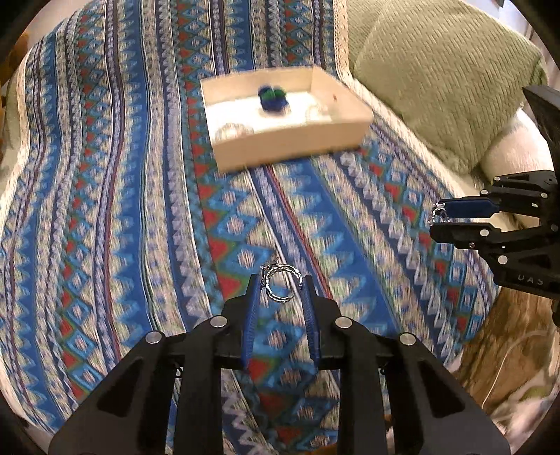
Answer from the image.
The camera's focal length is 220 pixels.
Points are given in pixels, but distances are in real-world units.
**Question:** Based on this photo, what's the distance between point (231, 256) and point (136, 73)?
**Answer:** 38.5 cm.

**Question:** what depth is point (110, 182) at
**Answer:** 23.1 cm.

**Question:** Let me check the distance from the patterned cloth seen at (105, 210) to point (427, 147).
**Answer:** 50.2 cm.

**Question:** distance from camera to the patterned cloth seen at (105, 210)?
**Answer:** 20.9 cm.

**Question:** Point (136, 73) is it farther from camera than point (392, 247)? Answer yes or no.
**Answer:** Yes.

